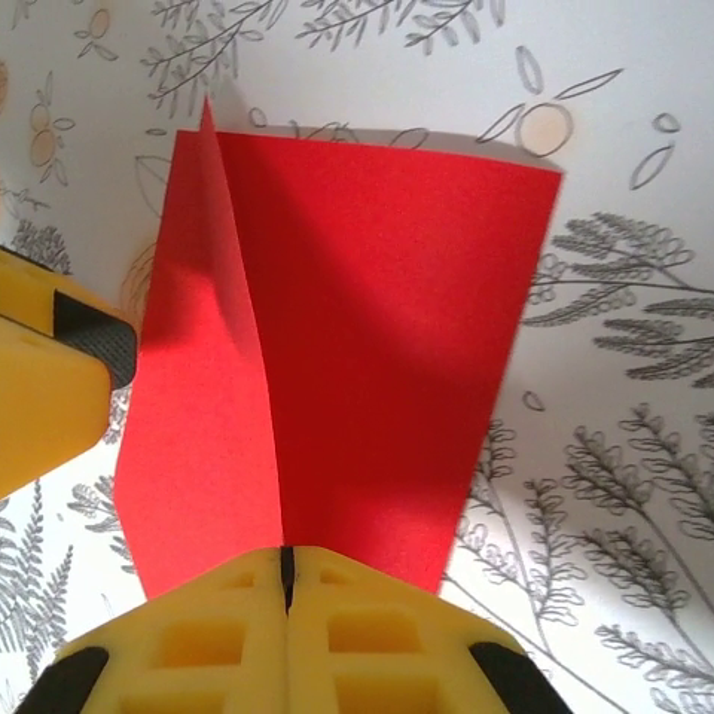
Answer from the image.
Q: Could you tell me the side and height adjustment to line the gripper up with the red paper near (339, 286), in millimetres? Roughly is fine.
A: 12 right and 33 up
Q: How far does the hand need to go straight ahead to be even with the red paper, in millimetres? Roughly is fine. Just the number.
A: 49
